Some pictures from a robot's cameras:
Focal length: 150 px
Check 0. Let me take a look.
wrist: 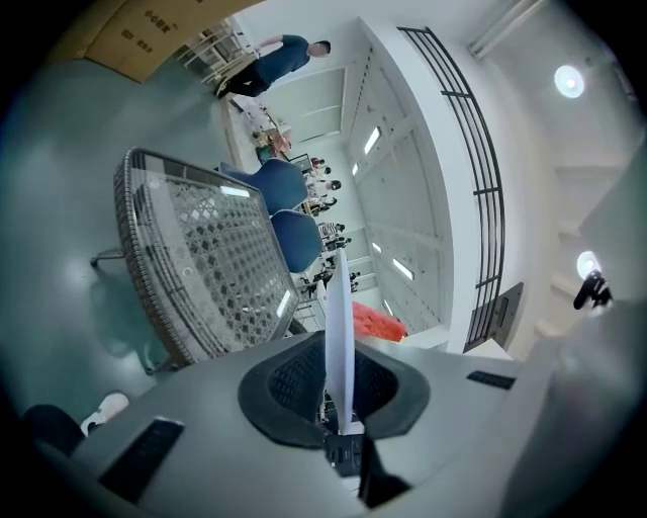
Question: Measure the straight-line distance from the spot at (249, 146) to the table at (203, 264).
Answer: 3690 millimeters

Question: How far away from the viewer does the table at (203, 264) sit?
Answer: 316 millimeters

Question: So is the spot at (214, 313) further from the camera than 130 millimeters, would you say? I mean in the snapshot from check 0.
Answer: Yes

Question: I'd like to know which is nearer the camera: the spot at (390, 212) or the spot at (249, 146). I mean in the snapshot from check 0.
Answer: The spot at (249, 146)

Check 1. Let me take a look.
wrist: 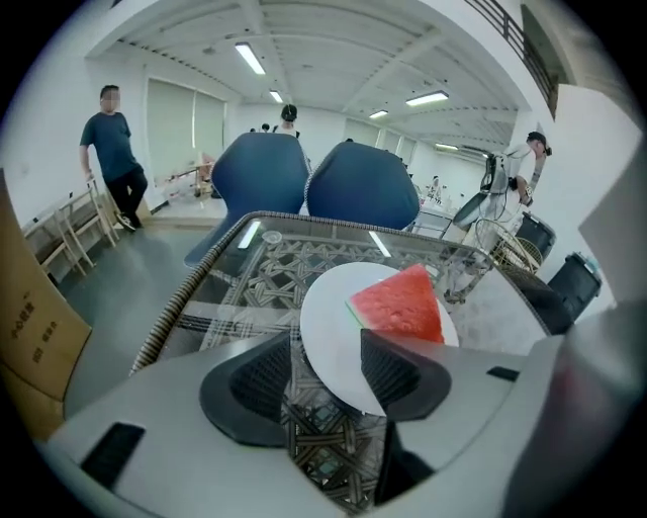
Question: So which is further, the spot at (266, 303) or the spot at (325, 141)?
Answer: The spot at (325, 141)

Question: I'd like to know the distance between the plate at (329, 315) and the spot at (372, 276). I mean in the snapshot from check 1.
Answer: 80 millimeters

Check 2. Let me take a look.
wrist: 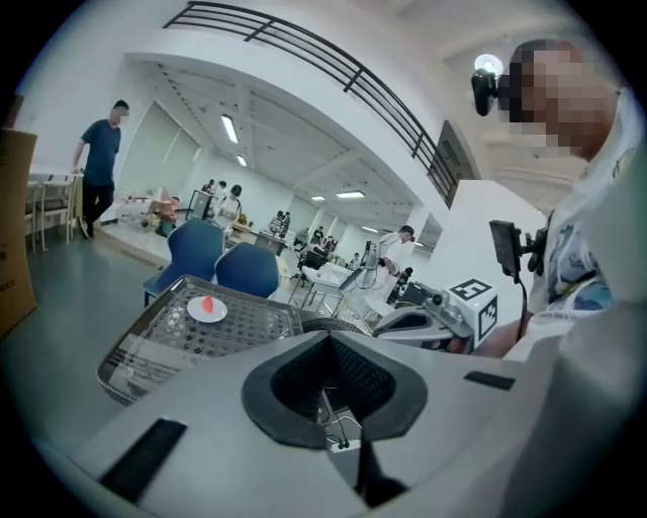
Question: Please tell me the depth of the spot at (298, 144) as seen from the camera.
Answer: 2777 millimeters

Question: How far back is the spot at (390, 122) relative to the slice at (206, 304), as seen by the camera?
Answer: 1362 millimeters

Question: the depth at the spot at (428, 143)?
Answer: 2280 millimeters

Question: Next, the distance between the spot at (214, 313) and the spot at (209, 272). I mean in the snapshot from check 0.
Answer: 101 millimeters

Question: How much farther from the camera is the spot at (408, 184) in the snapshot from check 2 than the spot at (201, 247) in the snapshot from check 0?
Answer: 1852 millimeters

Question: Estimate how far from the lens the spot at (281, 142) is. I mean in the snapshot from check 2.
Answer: 2970 millimeters

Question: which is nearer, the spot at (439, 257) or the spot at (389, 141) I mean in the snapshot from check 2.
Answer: The spot at (389, 141)

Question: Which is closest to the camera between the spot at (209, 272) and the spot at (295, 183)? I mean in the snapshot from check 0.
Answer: The spot at (209, 272)

